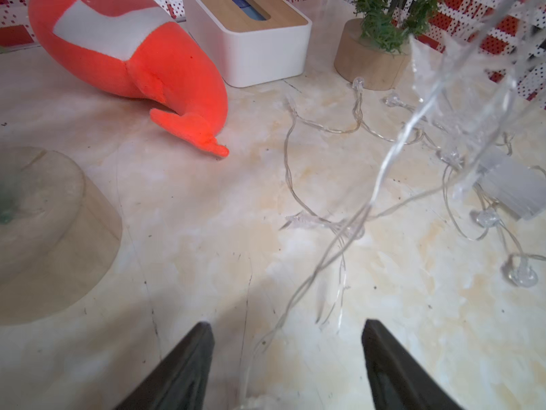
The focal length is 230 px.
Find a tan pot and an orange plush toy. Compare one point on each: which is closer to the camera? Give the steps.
Tan pot: at (361, 60), depth ~ 32.5 cm
Orange plush toy: at (120, 43), depth ~ 20.0 cm
Comparison: 20.0 < 32.5
Closer: orange plush toy
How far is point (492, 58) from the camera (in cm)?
46.5
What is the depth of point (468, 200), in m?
0.251
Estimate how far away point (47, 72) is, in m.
0.269
